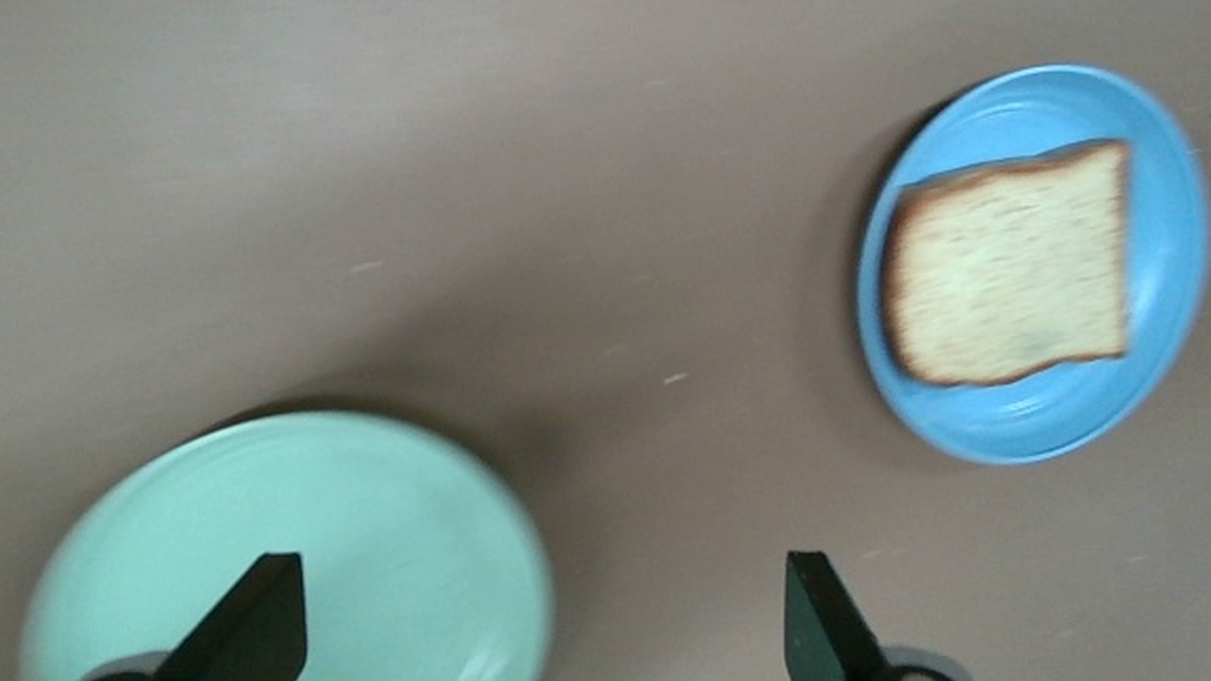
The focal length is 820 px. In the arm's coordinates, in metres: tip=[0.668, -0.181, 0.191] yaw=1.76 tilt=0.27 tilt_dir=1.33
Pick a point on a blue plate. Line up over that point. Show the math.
Blue plate: at (1018, 434)
Spot straight below the gripper: (466, 321)
Error right in the image ≈ 0.281 m
Error up in the image ≈ -0.082 m
Image right, in the arm's axes = (cos(yaw), sin(yaw)) = (cos(1.76), sin(1.76)) = (-0.188, 0.982)
Image up, in the arm's axes = (-sin(yaw), cos(yaw)) = (-0.982, -0.188)
Move = error right × image right + error up × image up = 0.281 × (-0.188, 0.982) + (-0.082) × (-0.982, -0.188) = (0.028, 0.291) m
Goal = tip + move = (0.668, -0.181) + (0.028, 0.291) = (0.696, 0.110) m
Distance to move = √(0.028² + 0.291²) = 0.292 m
Lined up already (within 0.02 m)? 0.292 ≥ 0.02, so no
